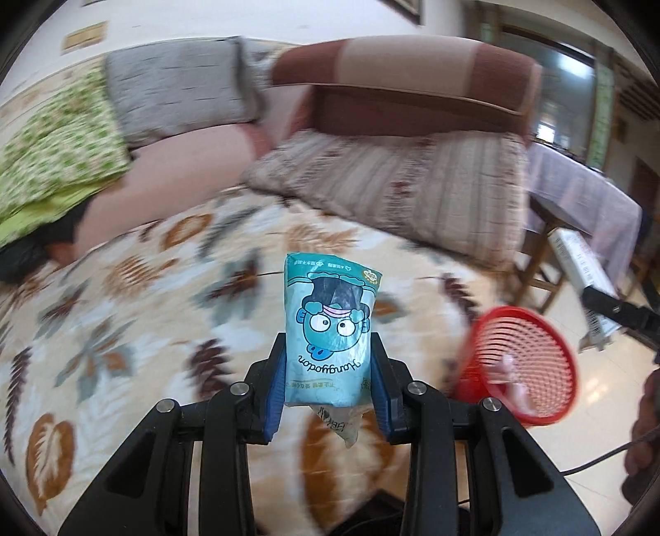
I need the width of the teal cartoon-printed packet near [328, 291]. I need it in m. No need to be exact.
0.04 m.
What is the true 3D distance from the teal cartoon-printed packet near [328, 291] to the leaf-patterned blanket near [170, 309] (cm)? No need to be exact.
31 cm.
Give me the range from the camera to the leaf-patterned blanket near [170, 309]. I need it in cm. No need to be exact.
32 cm.
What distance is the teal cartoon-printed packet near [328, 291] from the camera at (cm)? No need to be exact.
11 cm.
